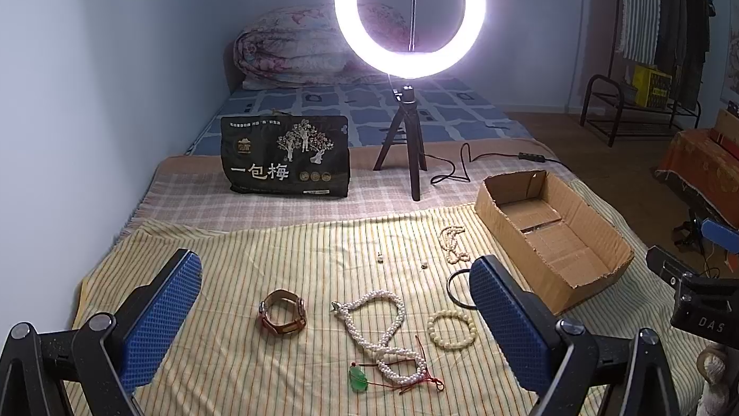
How wide must the gripper open to fit around the black bag located at 270,154?

The black bag located at 270,154 measures 14.4 centimeters across.

Which is at a greater distance from the camera, the yellow-and-white striped cloth located at 244,405 or the black tripod located at 408,108?

Seen from the camera, of the yellow-and-white striped cloth located at 244,405 and the black tripod located at 408,108 the further one is the black tripod.

Next, the distance between the watch located at 279,295 and the black bag located at 270,154.

The actual distance between the watch located at 279,295 and the black bag located at 270,154 is close to 27.1 centimeters.

Compare the depth of the watch located at 279,295 and the black bag located at 270,154; which is closer to the camera?

Of the watch located at 279,295 and the black bag located at 270,154, the lower depth value goes to the watch.

